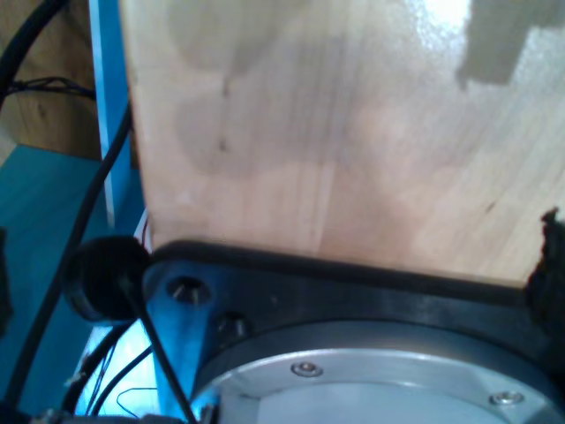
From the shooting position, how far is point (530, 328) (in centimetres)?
13.4

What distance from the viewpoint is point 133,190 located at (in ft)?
3.663

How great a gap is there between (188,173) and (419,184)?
0.163 ft

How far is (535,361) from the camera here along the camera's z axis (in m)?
0.144

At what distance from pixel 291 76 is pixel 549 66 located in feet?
0.146

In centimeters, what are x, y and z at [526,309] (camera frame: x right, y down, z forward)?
(5.9, 2.2, 13.0)

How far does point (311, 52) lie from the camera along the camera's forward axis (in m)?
0.095

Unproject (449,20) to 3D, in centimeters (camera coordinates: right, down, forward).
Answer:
(2.8, -3.2, 8.9)

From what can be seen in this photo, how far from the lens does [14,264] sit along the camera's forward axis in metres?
0.917

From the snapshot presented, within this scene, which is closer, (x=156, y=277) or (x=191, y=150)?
(x=191, y=150)

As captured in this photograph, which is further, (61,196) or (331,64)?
(61,196)

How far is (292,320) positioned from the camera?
0.463ft

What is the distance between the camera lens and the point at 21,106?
1030mm

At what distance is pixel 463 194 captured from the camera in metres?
0.114

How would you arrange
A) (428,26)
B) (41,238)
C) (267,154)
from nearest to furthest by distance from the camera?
(428,26)
(267,154)
(41,238)

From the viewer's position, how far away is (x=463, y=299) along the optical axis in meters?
0.129

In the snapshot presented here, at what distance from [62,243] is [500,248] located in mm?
947

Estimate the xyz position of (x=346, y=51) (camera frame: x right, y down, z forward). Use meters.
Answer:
(0.012, -0.029, 0.095)

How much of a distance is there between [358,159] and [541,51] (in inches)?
1.47

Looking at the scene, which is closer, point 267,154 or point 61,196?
point 267,154

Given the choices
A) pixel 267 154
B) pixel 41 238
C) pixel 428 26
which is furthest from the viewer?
pixel 41 238

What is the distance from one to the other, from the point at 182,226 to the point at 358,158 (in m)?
0.046
